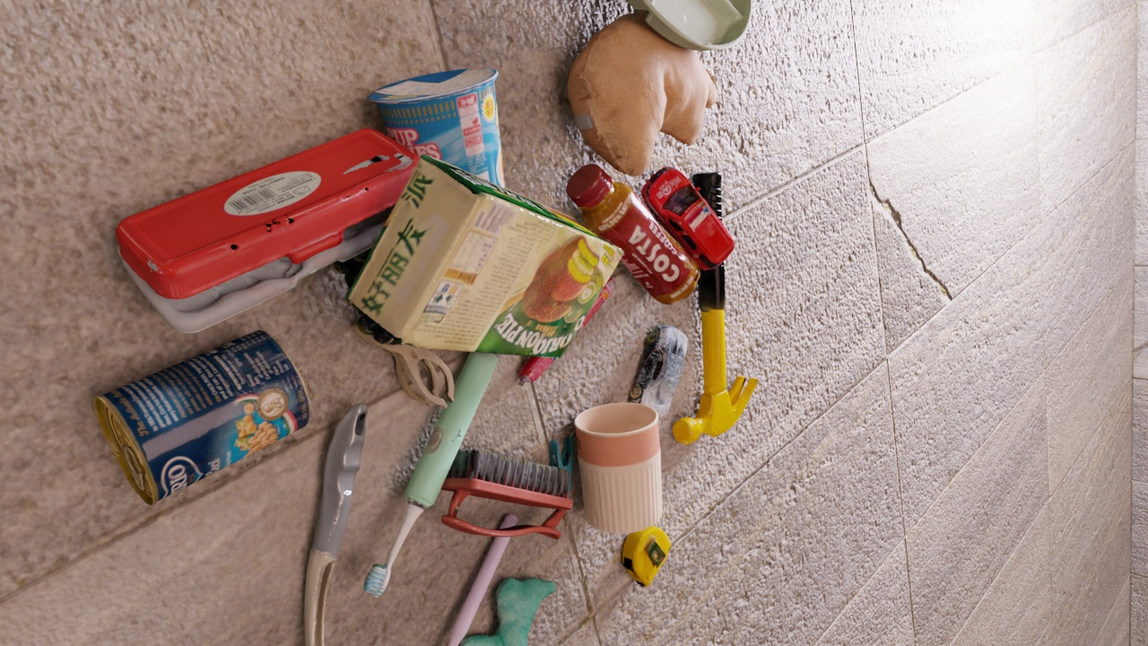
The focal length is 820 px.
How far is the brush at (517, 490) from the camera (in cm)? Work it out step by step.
Edge pixels: (442, 485), (572, 508)
Physical size across the line of sight ~ 11.7 cm
Apparent size = sqrt((572 - 442)**2 + (508 - 485)**2) = 132 px
Distance = focal length * physical size / apparent size = 820 * 11.7 / 132 = 72.7 cm
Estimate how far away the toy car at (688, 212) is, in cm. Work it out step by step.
Edge pixels: (651, 175), (723, 261)
Physical size across the line of sight ~ 11.7 cm
Apparent size = sqrt((723 - 651)**2 + (261 - 175)**2) = 112 px
Distance = focal length * physical size / apparent size = 820 * 11.7 / 112 = 85.7 cm
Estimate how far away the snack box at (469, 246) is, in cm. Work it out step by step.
Edge pixels: (385, 224), (581, 322)
Physical size across the line of sight ~ 16.8 cm
Apparent size = sqrt((581 - 385)**2 + (322 - 224)**2) = 219 px
Distance = focal length * physical size / apparent size = 820 * 16.8 / 219 = 62.9 cm
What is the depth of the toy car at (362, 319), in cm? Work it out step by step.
Edge pixels: (360, 253), (390, 344)
Physical size across the line of sight ~ 7.2 cm
Apparent size = sqrt((390 - 360)**2 + (344 - 253)**2) = 96 px
Distance = focal length * physical size / apparent size = 820 * 7.2 / 96 = 61.5 cm
